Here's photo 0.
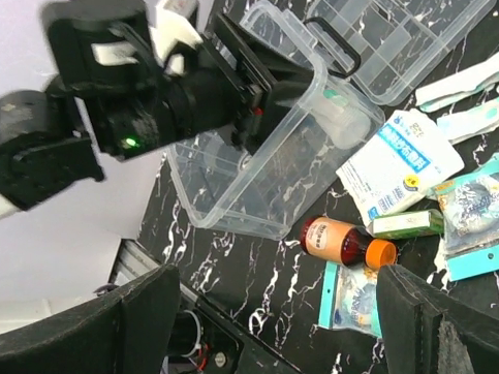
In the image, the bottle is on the right.
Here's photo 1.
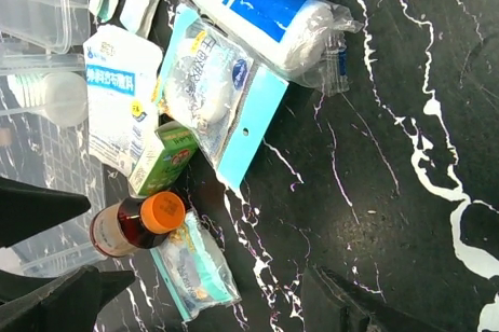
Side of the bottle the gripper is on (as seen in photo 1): right
